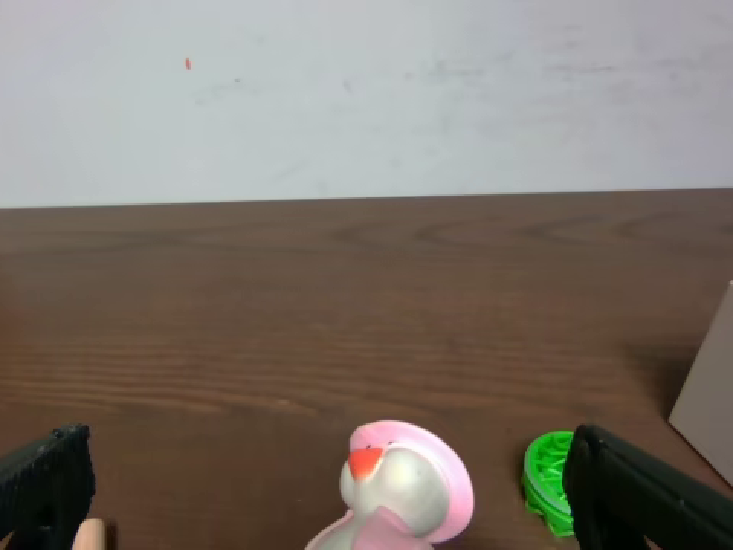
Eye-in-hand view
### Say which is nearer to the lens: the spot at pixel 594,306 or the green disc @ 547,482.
The green disc @ 547,482.

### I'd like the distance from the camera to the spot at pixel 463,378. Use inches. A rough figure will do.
About 14 in.

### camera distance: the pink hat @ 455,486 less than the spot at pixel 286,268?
Yes.

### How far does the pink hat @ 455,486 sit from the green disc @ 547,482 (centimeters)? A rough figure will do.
About 5 cm.

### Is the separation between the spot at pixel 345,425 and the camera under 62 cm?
Yes.

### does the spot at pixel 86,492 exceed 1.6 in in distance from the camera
Yes.

